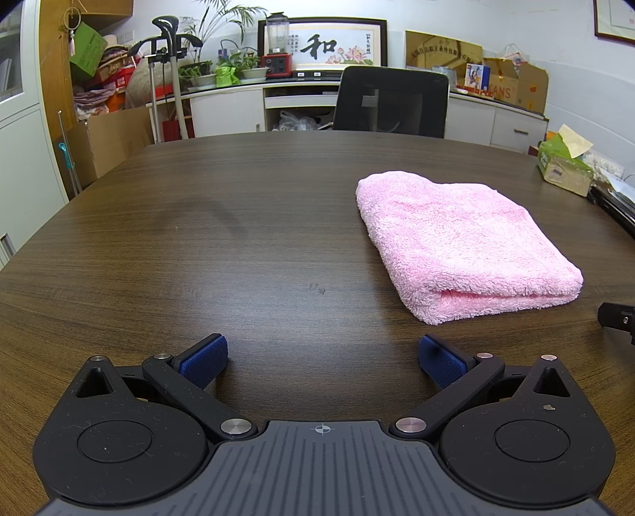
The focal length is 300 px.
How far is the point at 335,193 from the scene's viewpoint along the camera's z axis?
30.5cm

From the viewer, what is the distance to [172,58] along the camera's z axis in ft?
3.163

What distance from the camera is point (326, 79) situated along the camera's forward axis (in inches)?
53.09

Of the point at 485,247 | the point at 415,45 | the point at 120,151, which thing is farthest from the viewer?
the point at 415,45

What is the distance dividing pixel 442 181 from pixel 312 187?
0.168 m

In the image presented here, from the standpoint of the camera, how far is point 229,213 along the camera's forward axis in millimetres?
272

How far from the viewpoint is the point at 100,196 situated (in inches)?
13.29

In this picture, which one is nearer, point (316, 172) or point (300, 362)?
point (300, 362)

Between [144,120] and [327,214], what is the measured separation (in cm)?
165.8

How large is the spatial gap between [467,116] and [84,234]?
5.512 feet

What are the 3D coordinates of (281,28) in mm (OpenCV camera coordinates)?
(-256, -1426, 1316)

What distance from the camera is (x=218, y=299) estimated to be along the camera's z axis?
7.20 inches

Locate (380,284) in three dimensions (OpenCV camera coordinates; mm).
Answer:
(37, 10, 195)

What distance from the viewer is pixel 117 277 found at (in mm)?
198

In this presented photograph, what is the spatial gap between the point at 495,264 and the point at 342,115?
1089 mm

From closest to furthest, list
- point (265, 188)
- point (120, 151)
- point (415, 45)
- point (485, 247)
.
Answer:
point (485, 247)
point (265, 188)
point (120, 151)
point (415, 45)

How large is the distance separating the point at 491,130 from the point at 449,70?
41.4 centimetres

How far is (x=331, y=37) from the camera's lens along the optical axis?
1499 mm

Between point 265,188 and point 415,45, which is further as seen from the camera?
point 415,45

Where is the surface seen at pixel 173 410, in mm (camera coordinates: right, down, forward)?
(-38, 35, 61)

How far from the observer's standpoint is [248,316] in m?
0.172

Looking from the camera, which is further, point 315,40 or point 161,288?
point 315,40

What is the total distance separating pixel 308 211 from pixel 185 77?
1.625 meters
